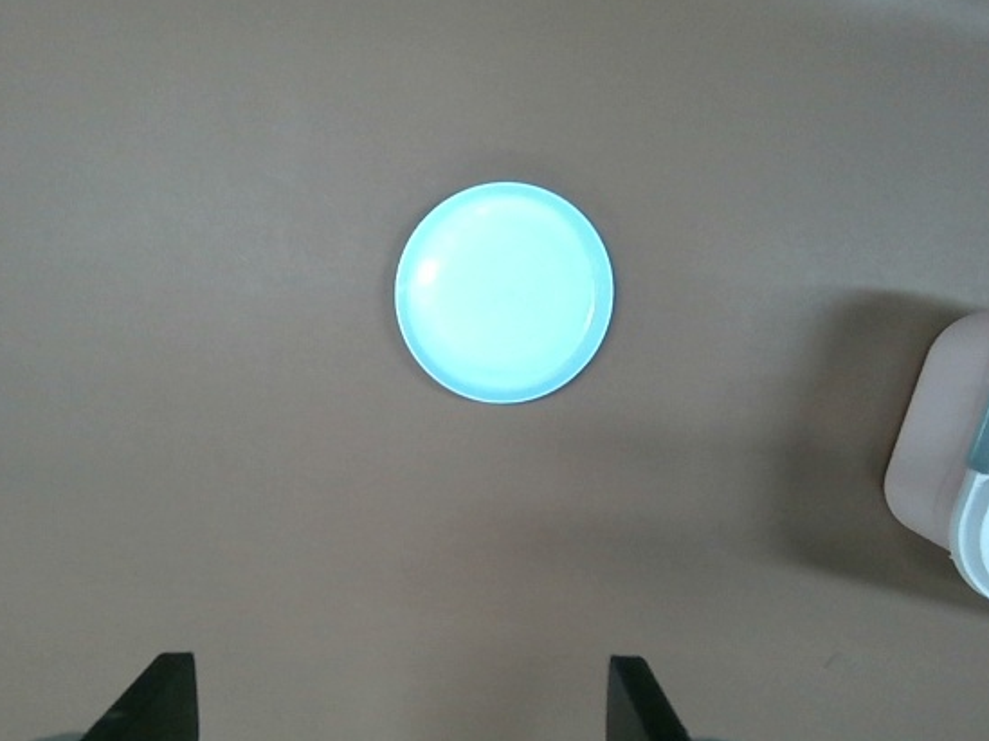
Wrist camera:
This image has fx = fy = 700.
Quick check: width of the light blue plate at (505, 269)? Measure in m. 0.185 m.
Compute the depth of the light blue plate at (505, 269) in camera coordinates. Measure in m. 0.603 m.
